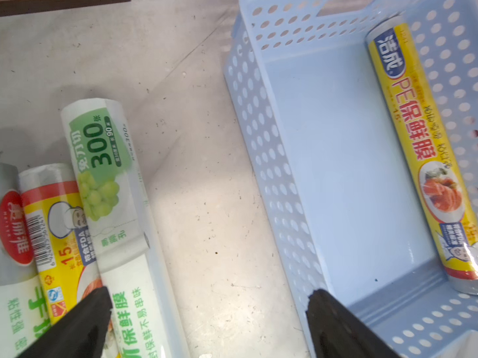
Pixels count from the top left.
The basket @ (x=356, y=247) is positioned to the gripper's right.
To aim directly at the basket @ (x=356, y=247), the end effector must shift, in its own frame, down.
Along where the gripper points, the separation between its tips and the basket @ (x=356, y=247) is 13 cm.
